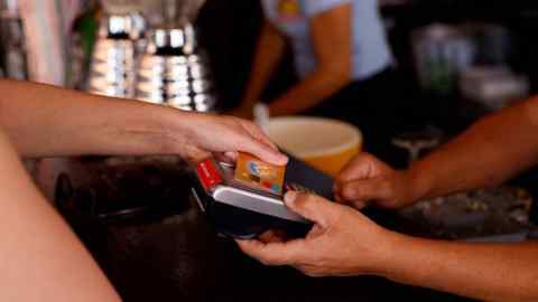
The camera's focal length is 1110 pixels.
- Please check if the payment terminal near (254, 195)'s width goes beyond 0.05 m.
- Yes.
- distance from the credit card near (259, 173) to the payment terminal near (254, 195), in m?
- Roughly 0.07 m.
